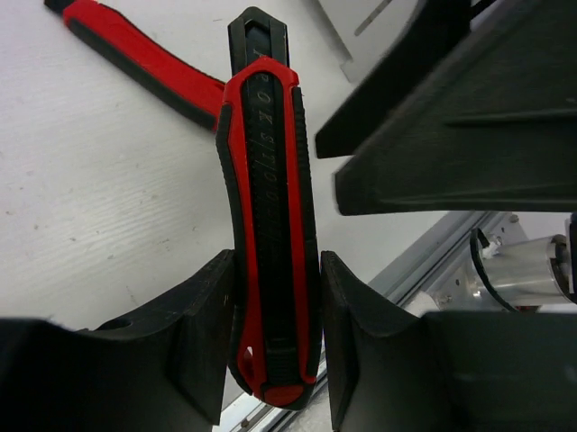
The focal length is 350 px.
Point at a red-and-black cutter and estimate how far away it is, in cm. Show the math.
Location: (261, 134)
Edge pixels: (231, 211), (312, 206)
Size in the image = sqrt((312 - 231)^2 + (211 - 206)^2) = 81 px
Physical size ≈ 3.0 cm
Distance from the camera = focal length * physical size / size in the image = 350 * 3.0 / 81 = 13.0 cm
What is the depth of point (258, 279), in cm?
13.5
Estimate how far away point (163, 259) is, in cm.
23.5
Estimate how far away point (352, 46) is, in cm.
35.5
